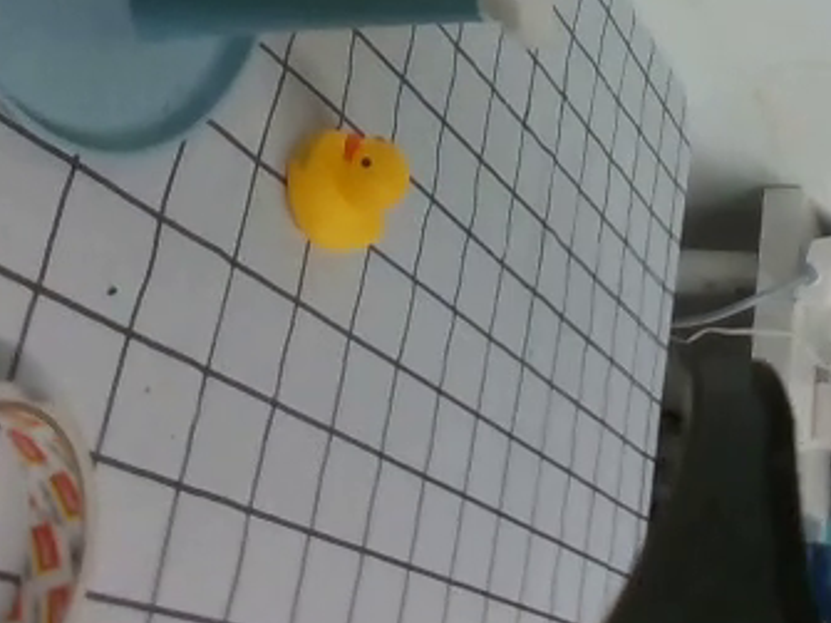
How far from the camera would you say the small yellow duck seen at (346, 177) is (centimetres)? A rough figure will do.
55 centimetres
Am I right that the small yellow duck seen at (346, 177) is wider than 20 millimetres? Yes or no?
yes
